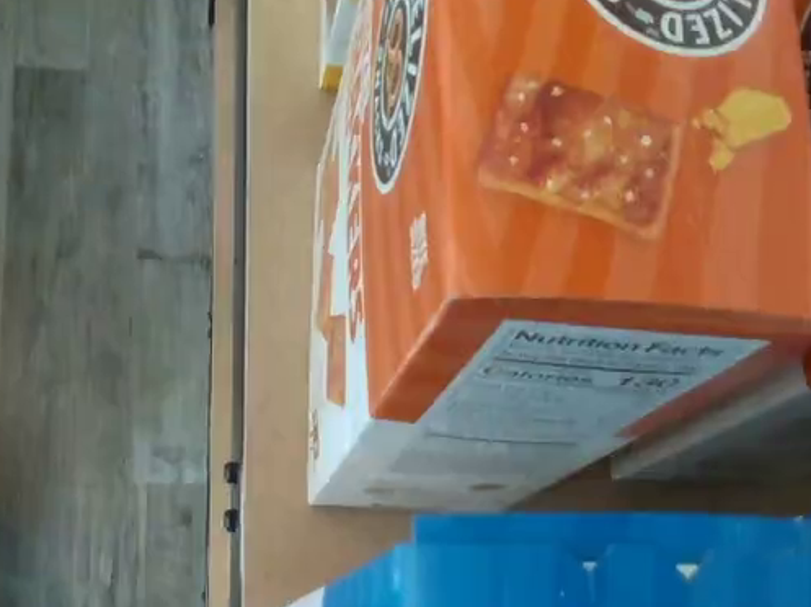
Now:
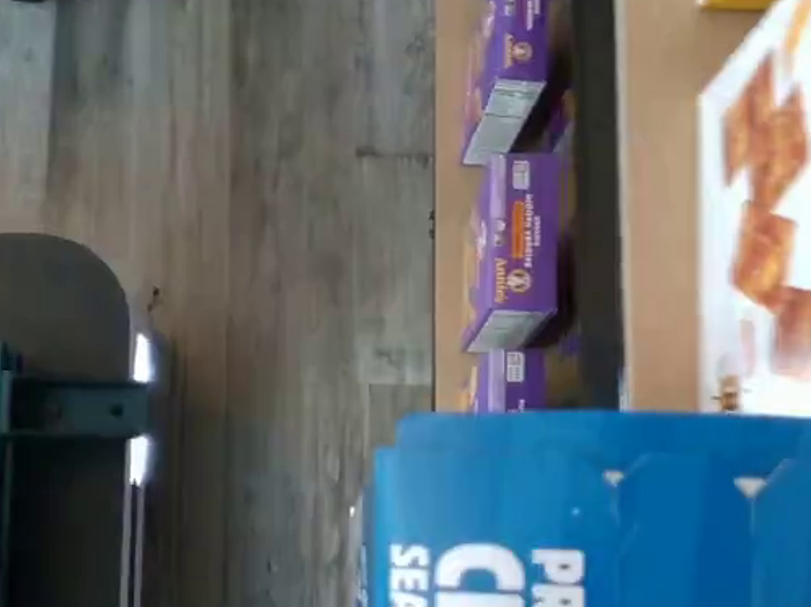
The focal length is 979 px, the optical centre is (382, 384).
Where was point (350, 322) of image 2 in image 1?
[127, 420]
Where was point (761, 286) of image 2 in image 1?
[325, 321]
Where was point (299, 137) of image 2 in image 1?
[79, 239]
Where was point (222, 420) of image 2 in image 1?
out of view
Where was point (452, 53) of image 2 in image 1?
[230, 163]
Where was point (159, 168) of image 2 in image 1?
out of view
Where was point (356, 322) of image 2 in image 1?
[134, 420]
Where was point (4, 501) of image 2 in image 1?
out of view
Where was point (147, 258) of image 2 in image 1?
out of view
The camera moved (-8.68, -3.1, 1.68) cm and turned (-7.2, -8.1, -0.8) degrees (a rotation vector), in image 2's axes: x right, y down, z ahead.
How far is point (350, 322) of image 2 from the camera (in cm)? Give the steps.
In image 1: (127, 420)
Lens distortion: small
Without the rotation = (127, 420) rotated by (7.2, 8.1, 0.8) degrees = (270, 295)
Disparity in x = 270 - 350 = -80 px
Pixels from centre = 270 - 382 = -112 px
Depth = (focal length * move right - pixels from centre * move ahead) / disparity = (979 * (-8.68) - (-112) * 1.68) / (-80) = (-8497.72 - (-188.16)) / (-80) = -8309.56 / (-80) = 103.9 cm
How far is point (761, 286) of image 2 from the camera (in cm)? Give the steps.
In image 1: (325, 321)
Lens distortion: small
Without the rotation = (325, 321) rotated by (7.2, 8.1, 0.8) degrees = (466, 196)
Disparity in x = 466 - 761 = -295 px
Pixels from centre = 466 - 382 = 84 px
Depth = (focal length * move right - pixels from centre * move ahead) / disparity = (979 * (-8.68) - 84 * 1.68) / (-295) = (-8497.72 - 141.12) / (-295) = -8638.84 / (-295) = 29.3 cm
